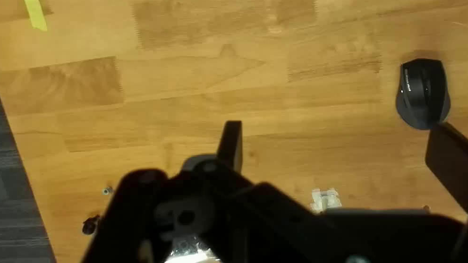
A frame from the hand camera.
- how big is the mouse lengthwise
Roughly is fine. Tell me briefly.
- About 10 cm, I think.
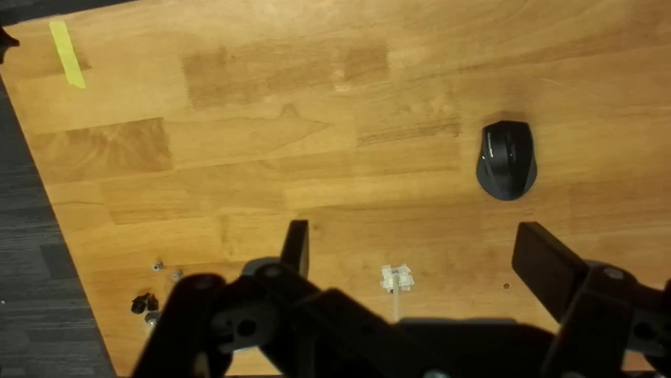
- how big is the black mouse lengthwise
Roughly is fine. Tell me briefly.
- About 10 cm, I think.
